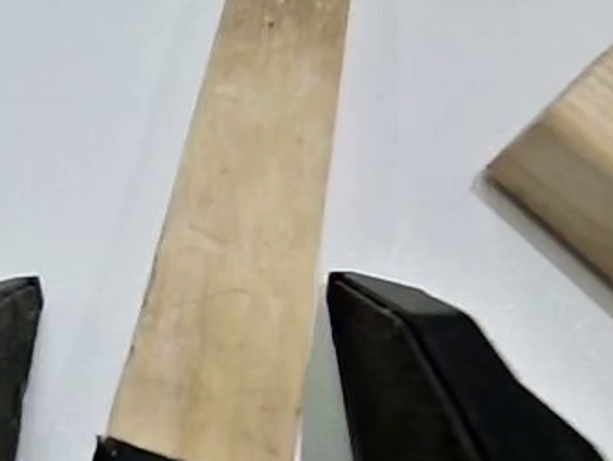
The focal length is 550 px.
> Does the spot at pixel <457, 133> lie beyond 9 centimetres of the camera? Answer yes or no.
yes
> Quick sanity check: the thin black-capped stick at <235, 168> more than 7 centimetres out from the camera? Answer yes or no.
yes
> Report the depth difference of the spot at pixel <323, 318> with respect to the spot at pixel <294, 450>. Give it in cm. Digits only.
3.3
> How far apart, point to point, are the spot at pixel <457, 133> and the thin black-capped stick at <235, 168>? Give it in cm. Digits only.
5.2
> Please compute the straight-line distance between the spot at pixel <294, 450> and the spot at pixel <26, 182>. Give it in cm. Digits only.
7.6
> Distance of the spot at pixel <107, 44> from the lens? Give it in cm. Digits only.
12.6
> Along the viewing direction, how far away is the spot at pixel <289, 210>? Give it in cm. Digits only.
9.6
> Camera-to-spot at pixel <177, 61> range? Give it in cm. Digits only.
12.8
